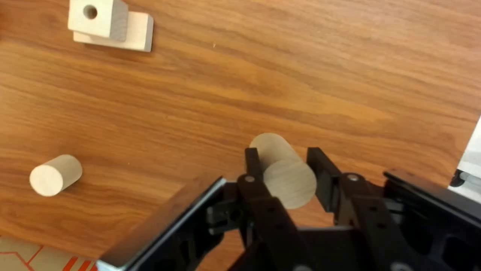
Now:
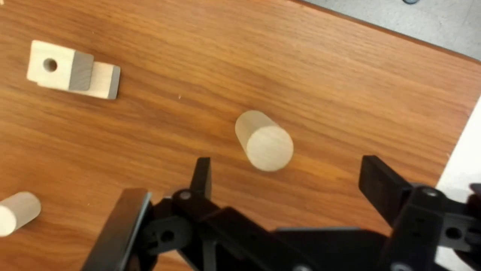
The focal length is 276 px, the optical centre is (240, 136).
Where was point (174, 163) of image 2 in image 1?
[212, 115]
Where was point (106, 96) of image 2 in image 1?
[142, 47]
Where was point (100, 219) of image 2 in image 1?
[141, 177]
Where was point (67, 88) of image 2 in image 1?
[108, 35]
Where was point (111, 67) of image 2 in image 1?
[146, 16]
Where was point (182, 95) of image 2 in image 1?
[216, 43]
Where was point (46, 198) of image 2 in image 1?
[87, 160]
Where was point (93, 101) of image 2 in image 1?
[128, 56]
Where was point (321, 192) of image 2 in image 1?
[361, 135]
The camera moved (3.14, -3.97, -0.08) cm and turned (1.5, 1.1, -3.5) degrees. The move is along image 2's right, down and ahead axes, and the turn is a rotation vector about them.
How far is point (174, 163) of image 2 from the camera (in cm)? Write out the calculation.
In image 1: (212, 115)
Lens distortion: small
With the camera's turn undone = (212, 115) rotated by (-1.5, -1.1, 3.5) degrees = (208, 120)
Shift in y = 120 - 163 = -43 px
Pixels from centre = 120 - 136 = -16 px
Depth = (focal length * move down - pixels from centre * move ahead) / shift = (276 * (-3.97) - (-16) * (-0.08)) / (-43) = (-1095.72 - 1.28) / (-43) = -1097 / (-43) = 25.5 cm
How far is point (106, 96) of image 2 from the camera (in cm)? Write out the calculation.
In image 1: (142, 47)
Lens distortion: small
With the camera's turn undone = (142, 47) rotated by (-1.5, -1.1, 3.5) degrees = (142, 48)
Shift in y = 48 - 96 = -48 px
Pixels from centre = 48 - 136 = -88 px
Depth = (focal length * move down - pixels from centre * move ahead) / shift = (276 * (-3.97) - (-88) * (-0.08)) / (-48) = (-1095.72 - 7.04) / (-48) = -1102.76 / (-48) = 23.0 cm
